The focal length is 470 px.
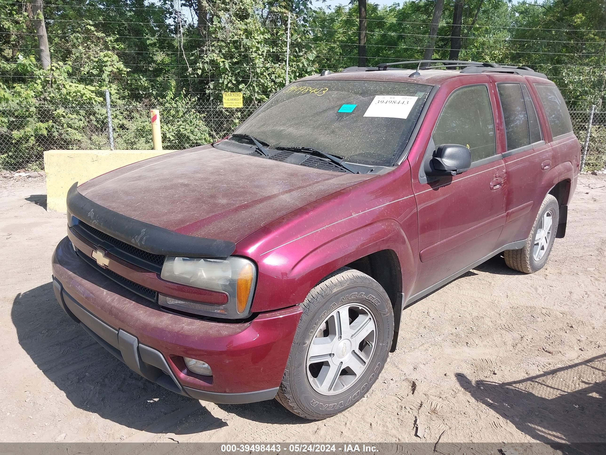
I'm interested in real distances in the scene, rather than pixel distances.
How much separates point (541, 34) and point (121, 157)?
19013 mm

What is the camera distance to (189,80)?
12719mm

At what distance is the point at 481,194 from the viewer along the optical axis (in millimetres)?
3471

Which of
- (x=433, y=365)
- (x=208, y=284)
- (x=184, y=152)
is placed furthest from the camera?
(x=184, y=152)

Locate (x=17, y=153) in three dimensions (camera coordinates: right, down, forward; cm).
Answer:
(-634, -164, 1034)

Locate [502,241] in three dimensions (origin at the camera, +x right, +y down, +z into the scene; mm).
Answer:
(1738, 124, 4066)

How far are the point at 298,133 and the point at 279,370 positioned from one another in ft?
5.97

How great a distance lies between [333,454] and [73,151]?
5916mm

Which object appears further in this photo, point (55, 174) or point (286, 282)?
point (55, 174)

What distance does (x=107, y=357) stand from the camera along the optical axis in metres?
3.26

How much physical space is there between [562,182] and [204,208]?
13.2 feet

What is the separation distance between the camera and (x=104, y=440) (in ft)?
8.33

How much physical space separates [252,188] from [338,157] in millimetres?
695

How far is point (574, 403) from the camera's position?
2955mm

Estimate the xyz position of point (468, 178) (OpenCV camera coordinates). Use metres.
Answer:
(1.19, -0.35, 3.36)

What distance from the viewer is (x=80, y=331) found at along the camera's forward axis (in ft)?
11.7

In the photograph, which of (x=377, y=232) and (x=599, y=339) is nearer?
(x=377, y=232)

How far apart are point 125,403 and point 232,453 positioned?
0.79 meters

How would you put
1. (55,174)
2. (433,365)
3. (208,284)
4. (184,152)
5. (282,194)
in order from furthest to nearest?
(55,174)
(184,152)
(433,365)
(282,194)
(208,284)

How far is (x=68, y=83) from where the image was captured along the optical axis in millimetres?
10594

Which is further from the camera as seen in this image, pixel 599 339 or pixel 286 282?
pixel 599 339

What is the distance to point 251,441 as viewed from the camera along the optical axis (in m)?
2.57

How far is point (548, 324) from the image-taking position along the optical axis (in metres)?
3.91
